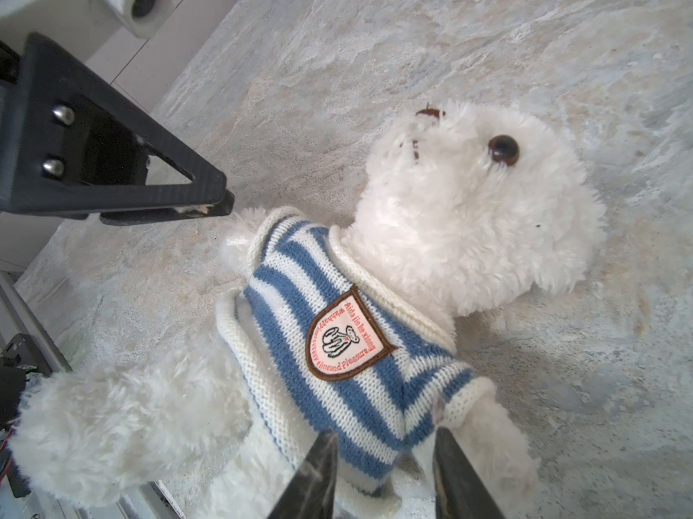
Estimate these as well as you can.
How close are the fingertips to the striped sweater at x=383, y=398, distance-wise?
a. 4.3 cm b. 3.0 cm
b

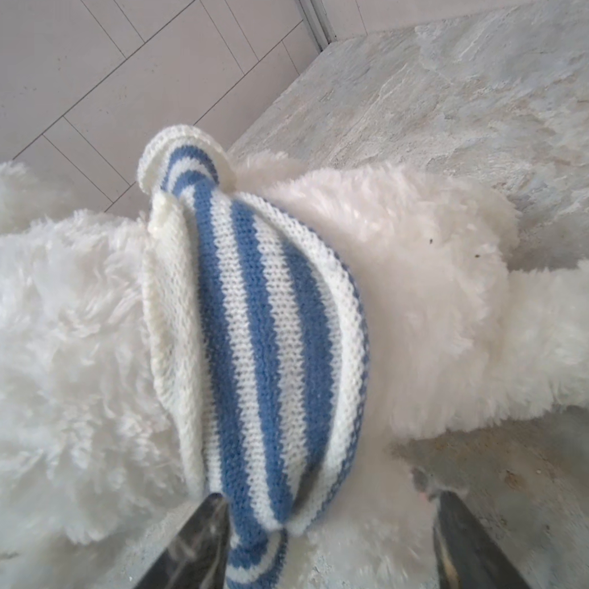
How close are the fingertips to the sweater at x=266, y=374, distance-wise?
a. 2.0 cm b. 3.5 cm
b

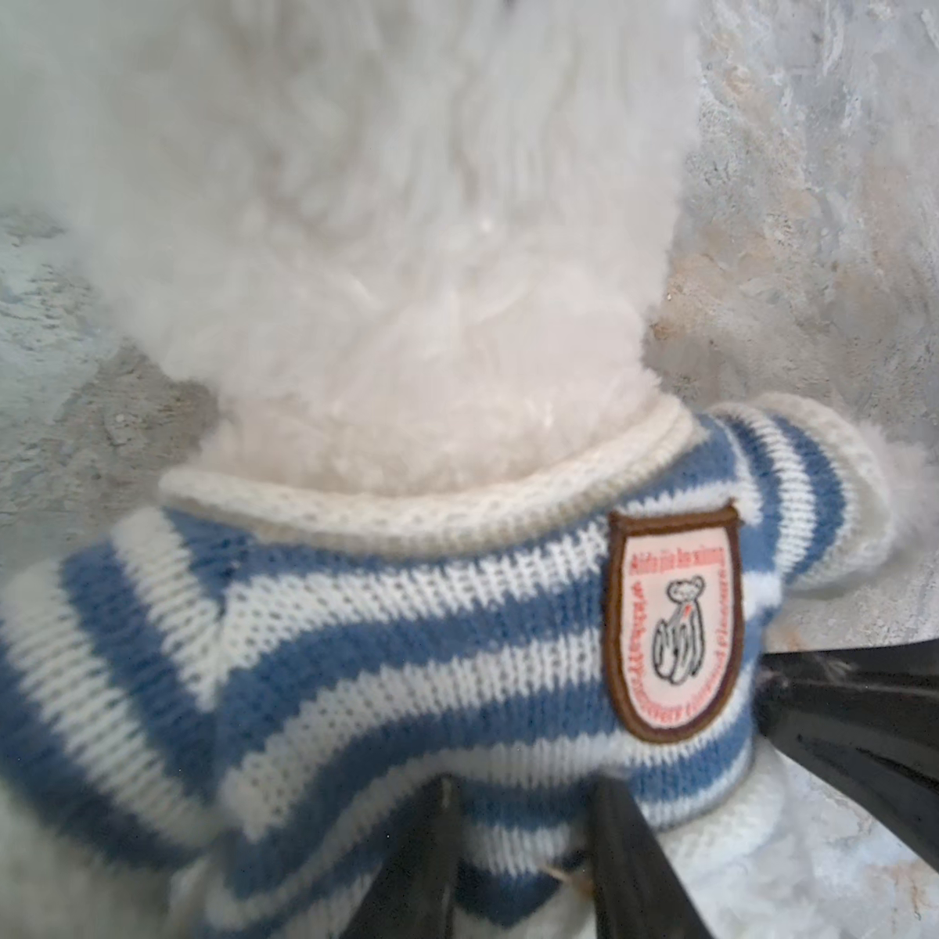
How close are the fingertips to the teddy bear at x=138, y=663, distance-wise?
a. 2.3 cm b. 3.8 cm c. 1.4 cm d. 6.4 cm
d

